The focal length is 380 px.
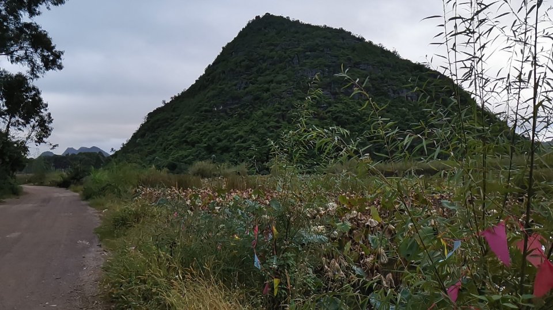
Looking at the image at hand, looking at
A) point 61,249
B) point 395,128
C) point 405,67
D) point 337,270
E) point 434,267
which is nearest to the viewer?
point 434,267

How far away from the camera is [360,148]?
5.28 ft

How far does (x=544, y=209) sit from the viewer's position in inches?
48.9

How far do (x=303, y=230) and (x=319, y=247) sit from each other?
0.60 feet

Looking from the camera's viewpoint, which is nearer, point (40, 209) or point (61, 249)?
point (61, 249)

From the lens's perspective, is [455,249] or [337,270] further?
[337,270]

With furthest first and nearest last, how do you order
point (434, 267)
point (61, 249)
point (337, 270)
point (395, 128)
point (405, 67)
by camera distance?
point (405, 67) → point (61, 249) → point (337, 270) → point (395, 128) → point (434, 267)

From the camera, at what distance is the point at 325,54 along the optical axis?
152 feet

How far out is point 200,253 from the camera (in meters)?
2.98

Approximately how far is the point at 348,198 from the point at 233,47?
53.4m

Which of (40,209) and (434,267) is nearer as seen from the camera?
(434,267)

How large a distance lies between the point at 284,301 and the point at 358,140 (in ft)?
4.44

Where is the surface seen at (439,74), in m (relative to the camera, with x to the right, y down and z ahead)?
(0.59, -0.29, 1.39)

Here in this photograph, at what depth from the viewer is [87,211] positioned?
28.4 feet

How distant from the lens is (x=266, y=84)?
40.9 meters

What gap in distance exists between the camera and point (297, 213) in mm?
2732

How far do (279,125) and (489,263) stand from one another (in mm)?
29108

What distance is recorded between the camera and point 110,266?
129 inches

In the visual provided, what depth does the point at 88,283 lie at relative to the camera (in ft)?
11.5

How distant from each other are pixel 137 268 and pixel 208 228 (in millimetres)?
619

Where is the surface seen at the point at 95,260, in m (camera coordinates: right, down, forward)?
(-2.02, 1.18, 4.28)

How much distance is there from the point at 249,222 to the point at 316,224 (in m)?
0.53

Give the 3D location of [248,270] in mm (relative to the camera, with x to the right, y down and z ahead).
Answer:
(-208, 863, 2867)
